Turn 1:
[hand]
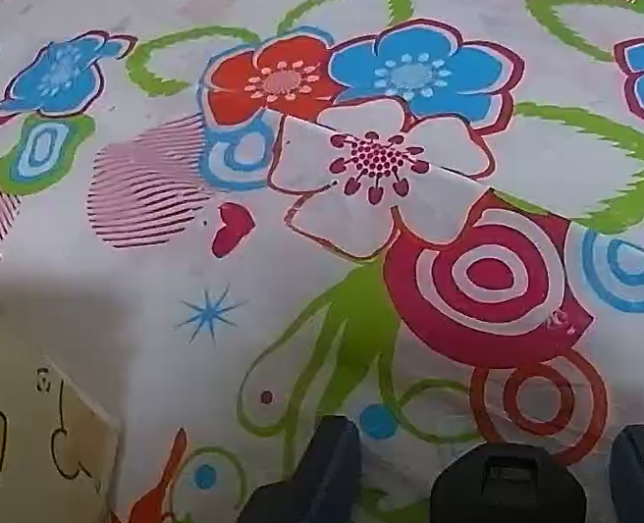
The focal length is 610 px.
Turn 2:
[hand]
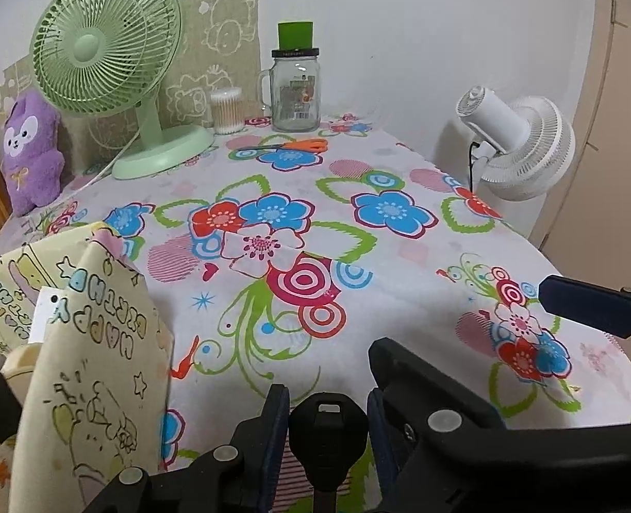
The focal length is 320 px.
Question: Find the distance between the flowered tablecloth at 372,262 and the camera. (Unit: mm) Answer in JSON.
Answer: {"answer_mm": 242}

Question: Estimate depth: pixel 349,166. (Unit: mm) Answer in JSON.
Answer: {"answer_mm": 379}

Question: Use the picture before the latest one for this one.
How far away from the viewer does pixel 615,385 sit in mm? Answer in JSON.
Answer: {"answer_mm": 122}

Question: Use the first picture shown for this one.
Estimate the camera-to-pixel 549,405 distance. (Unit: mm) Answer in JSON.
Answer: {"answer_mm": 123}

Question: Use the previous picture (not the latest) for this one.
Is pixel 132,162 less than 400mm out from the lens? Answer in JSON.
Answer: {"answer": true}

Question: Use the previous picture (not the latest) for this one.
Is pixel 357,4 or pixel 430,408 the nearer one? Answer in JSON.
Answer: {"answer": "pixel 430,408"}

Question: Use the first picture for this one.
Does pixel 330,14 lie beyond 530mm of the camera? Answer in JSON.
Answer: {"answer": false}

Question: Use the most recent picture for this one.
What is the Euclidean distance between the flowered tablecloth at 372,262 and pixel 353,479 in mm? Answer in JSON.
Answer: {"answer_mm": 158}

